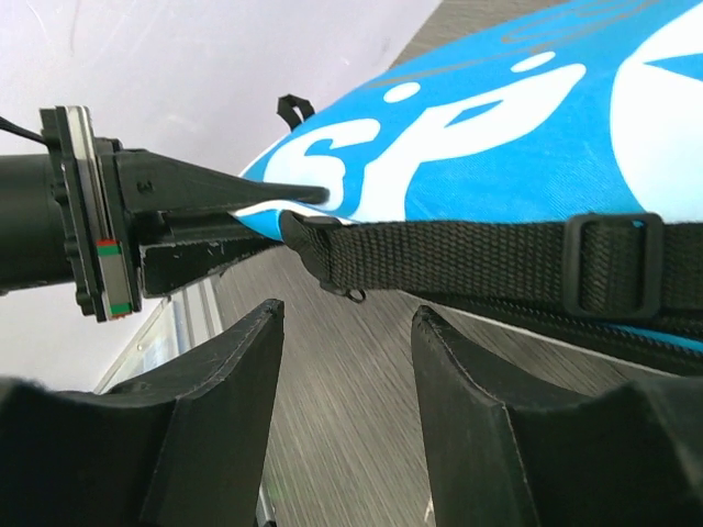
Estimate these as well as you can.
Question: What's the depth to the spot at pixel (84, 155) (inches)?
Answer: Approximately 5.9 inches

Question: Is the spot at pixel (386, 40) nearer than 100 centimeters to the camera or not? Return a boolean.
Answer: True

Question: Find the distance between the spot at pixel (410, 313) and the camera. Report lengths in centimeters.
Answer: Approximately 26.0 centimeters

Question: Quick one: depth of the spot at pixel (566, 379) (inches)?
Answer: Approximately 7.2 inches

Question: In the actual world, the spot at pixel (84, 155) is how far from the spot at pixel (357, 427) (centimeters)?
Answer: Approximately 19.2 centimeters

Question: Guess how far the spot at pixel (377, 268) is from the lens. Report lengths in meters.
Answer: Approximately 0.120 meters

